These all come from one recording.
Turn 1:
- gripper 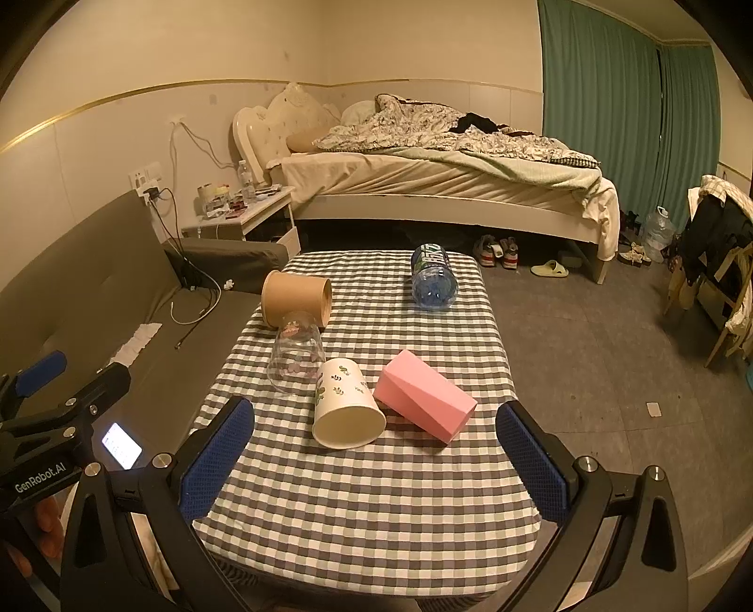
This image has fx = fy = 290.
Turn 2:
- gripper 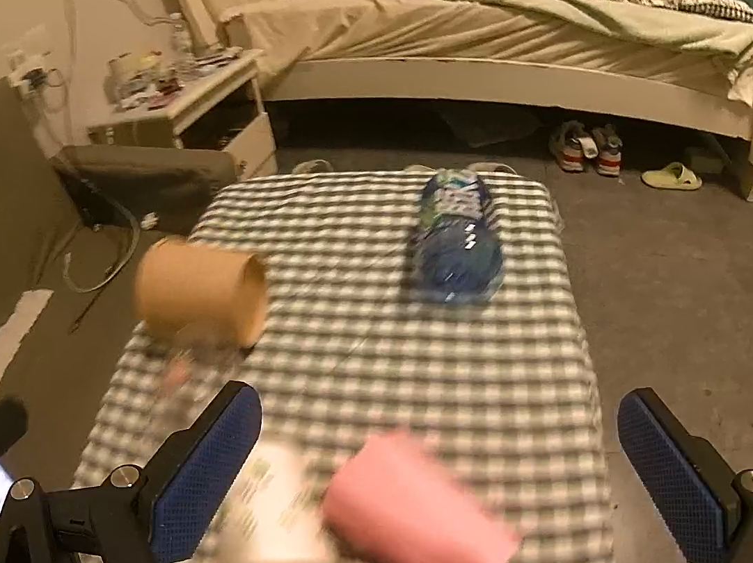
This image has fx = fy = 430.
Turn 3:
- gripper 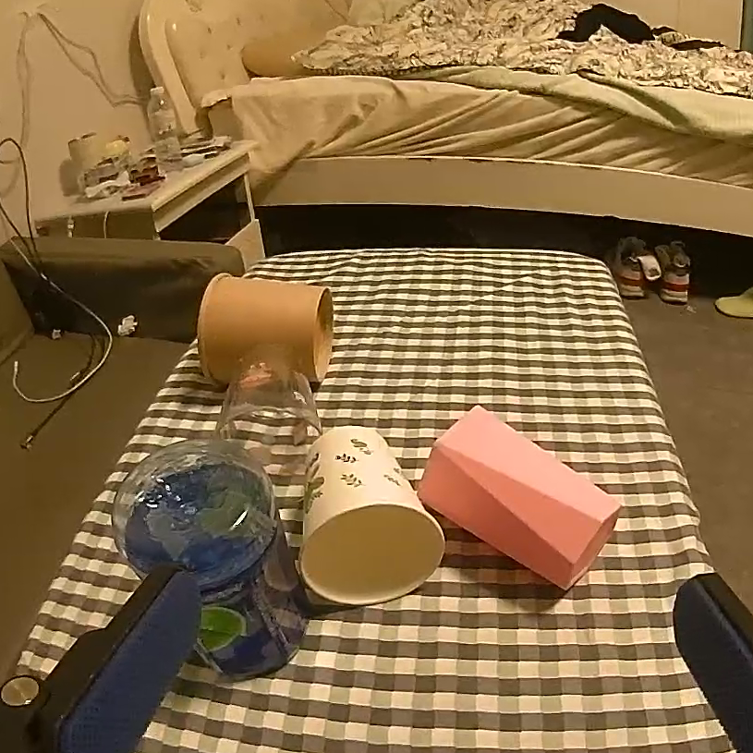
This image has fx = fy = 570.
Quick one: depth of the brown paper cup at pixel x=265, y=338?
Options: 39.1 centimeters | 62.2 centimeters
39.1 centimeters
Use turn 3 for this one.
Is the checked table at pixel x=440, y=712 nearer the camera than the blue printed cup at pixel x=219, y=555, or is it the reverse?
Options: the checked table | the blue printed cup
the blue printed cup
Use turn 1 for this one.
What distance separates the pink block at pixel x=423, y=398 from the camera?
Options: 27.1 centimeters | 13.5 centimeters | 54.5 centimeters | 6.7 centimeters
27.1 centimeters
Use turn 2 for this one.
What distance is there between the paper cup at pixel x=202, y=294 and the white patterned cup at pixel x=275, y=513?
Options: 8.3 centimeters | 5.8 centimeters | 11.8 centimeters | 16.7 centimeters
16.7 centimeters
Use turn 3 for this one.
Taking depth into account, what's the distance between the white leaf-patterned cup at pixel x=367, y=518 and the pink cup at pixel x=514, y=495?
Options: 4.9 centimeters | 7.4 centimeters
7.4 centimeters
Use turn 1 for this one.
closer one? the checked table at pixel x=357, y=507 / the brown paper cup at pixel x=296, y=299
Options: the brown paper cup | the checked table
the checked table
